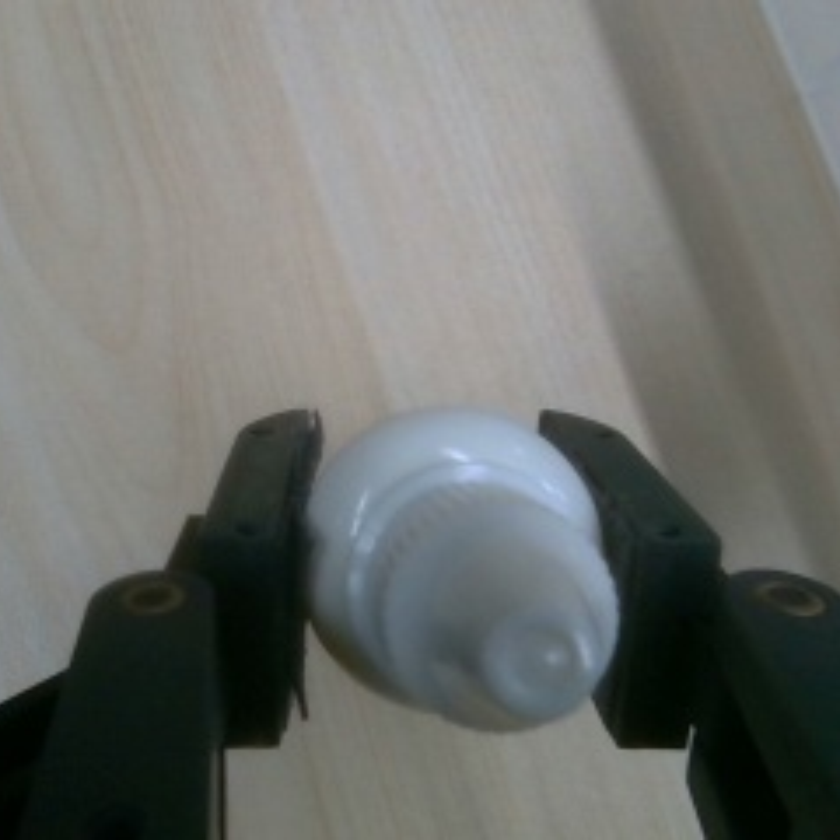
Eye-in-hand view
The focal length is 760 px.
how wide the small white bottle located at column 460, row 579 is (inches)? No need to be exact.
Roughly 1 inch.
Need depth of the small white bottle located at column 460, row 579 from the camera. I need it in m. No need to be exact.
Roughly 0.07 meters.
